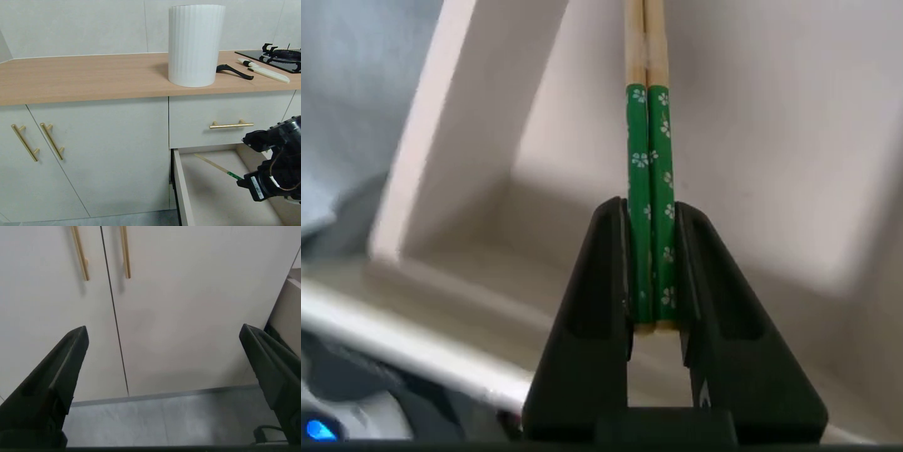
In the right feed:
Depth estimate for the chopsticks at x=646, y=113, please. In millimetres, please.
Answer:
143
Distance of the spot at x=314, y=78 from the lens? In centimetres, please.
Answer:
80.6
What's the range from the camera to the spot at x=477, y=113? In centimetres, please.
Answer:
27.5
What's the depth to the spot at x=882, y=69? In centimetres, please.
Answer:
32.8
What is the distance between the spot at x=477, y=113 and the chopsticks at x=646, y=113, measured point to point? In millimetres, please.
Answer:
169
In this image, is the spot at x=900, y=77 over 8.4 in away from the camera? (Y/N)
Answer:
Y
